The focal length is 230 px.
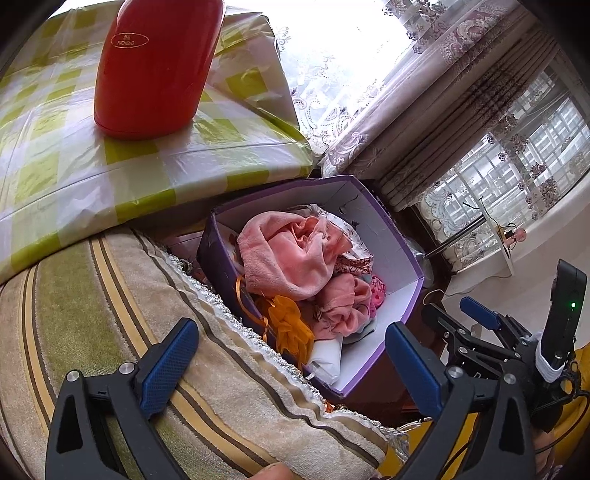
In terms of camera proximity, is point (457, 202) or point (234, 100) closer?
point (234, 100)

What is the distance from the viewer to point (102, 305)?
8.1 centimetres

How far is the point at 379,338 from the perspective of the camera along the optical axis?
288 mm

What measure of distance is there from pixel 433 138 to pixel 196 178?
165.1 cm

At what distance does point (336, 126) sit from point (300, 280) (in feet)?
3.823

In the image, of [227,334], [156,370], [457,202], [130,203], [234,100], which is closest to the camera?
[156,370]

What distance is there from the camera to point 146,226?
192 mm

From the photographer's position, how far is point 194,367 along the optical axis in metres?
0.083

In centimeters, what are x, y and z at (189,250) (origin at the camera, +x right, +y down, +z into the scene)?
(-11.7, -0.5, 24.5)

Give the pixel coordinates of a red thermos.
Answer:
(155, 67)

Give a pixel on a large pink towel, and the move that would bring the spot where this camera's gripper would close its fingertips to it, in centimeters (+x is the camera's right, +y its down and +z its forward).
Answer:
[284, 255], offset (-0.6, -3.5, 9.4)

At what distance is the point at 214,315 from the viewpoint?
125mm

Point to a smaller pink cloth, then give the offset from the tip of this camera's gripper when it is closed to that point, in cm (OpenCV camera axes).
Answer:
(343, 303), offset (6.5, 2.4, 14.0)

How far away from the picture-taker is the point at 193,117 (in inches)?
9.22

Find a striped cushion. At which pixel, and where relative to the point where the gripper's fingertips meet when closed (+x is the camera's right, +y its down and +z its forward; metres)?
(111, 318), offset (-0.083, -0.006, -0.052)

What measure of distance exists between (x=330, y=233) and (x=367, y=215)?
19.2 cm

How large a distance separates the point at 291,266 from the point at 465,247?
1.986 meters

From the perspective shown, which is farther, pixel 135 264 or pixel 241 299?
pixel 241 299

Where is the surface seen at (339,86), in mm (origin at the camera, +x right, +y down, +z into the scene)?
(225, -782, 824)

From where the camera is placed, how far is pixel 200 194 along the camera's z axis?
7.78 inches

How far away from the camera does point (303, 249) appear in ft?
0.768
